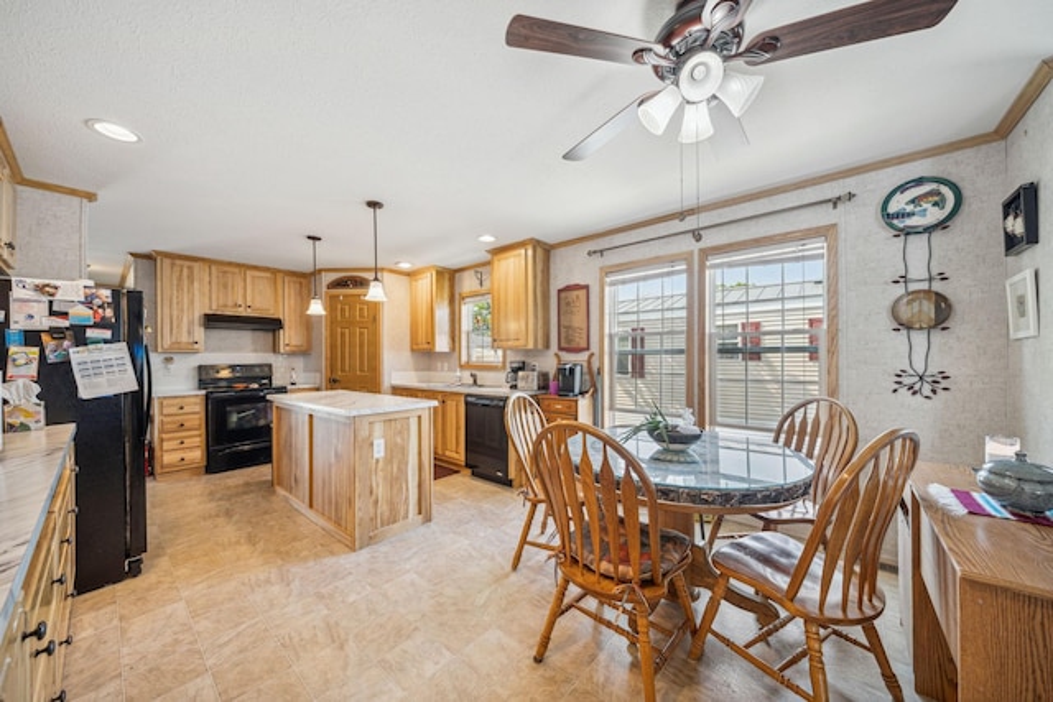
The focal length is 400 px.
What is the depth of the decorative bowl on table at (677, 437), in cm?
189.5
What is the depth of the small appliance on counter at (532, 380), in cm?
428.5
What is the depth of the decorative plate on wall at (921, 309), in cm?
238.3
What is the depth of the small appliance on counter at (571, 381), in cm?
388.5
